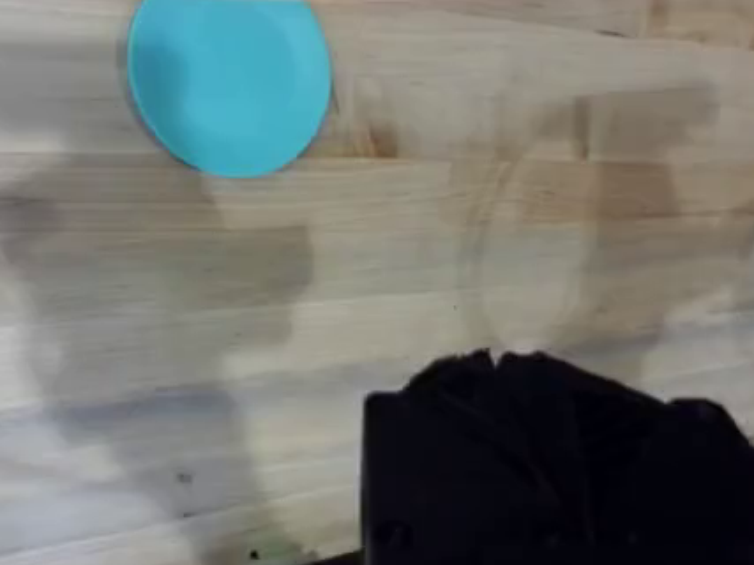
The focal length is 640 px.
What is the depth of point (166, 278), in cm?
37.8
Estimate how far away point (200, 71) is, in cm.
35.7
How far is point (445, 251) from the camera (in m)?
0.455
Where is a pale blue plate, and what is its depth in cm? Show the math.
Location: (230, 57)
Edge pixels: (131, 86), (331, 86)
Apparent size = 331 - 131 = 200 px
True size ≈ 11.3 cm
Depth = focal length · true size / apparent size = 640 · 11.3 / 200 = 36.2 cm
